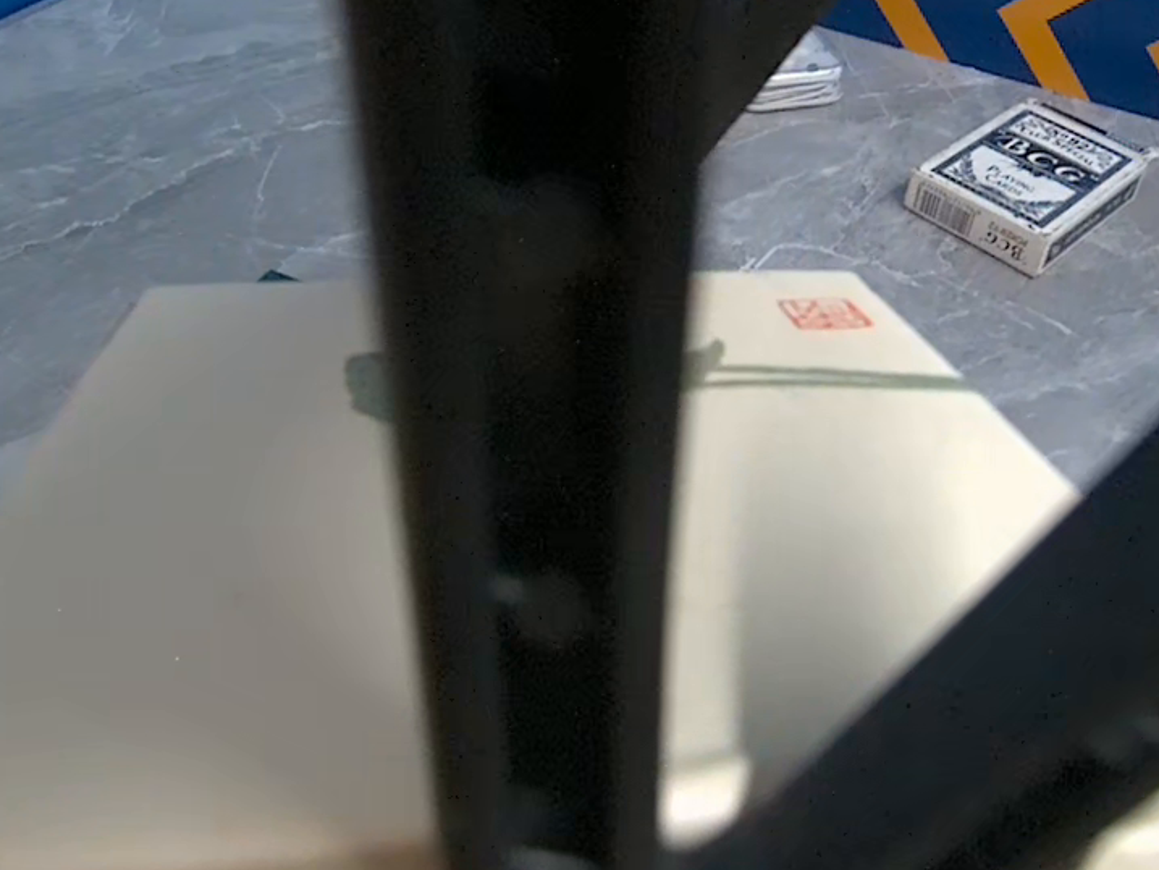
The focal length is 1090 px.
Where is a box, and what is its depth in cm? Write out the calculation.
Position in the image: (1032, 177)
Opposite edges: (956, 143), (1100, 220)
Size in the image = sqrt((1100 - 956)^2 + (220 - 143)^2) = 163 px
Physical size ≈ 6.9 cm
Distance from the camera = focal length * physical size / size in the image = 1090 * 6.9 / 163 = 46.1 cm
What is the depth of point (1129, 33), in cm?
60.7
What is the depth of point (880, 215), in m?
0.478
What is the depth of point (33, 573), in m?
0.073
